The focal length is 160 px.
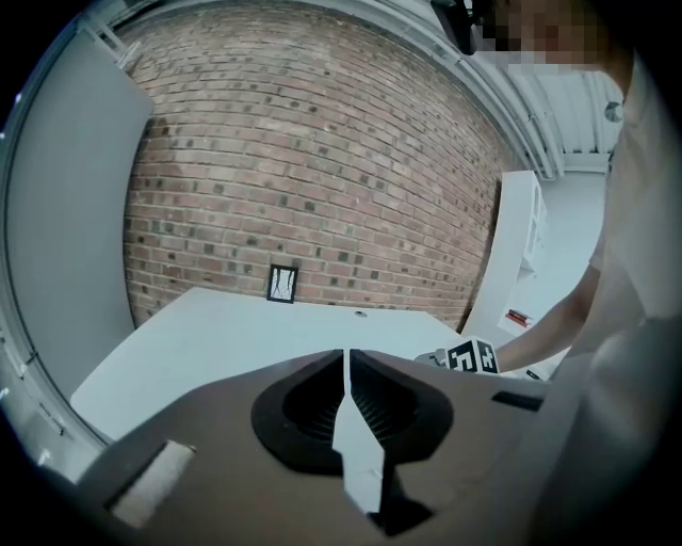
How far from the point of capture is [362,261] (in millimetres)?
748

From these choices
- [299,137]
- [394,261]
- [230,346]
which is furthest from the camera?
[394,261]

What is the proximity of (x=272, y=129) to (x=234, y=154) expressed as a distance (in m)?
0.175

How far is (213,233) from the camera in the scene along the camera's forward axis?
52.2cm

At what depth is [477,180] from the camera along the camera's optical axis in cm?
86.9

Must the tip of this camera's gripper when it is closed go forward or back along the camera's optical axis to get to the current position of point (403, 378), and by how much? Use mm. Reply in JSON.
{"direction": "back", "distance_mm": 49}

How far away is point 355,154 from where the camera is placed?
0.607 metres

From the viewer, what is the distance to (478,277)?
111.5cm

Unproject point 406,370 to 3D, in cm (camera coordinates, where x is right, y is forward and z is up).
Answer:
(3.0, 6.7, -4.8)

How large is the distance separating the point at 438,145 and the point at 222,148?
1.080 metres

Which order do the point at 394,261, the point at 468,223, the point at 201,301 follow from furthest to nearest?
the point at 468,223 > the point at 394,261 > the point at 201,301

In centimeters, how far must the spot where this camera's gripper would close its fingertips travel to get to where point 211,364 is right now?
37.0

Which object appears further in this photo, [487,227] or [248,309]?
[487,227]

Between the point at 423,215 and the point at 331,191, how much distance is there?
0.505m

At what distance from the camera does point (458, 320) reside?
1.160 metres

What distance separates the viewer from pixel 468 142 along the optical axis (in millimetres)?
769

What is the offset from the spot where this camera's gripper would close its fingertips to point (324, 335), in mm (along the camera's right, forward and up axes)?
(-73, 395, -161)

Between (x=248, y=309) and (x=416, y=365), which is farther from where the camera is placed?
(x=248, y=309)

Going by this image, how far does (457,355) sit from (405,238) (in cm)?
66.4

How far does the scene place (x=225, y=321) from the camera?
0.419m

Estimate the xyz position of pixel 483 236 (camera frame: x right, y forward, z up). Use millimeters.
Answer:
(1085, 1012, 266)

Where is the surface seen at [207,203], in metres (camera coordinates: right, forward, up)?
(-0.529, 0.484, 0.260)

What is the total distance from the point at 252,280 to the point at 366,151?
746 mm

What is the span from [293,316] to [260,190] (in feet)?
1.631

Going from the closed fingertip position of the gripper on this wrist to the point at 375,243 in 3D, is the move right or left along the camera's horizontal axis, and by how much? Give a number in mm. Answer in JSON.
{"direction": "right", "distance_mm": 140}

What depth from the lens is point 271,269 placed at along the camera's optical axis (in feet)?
2.029

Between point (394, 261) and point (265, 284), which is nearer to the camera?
point (265, 284)
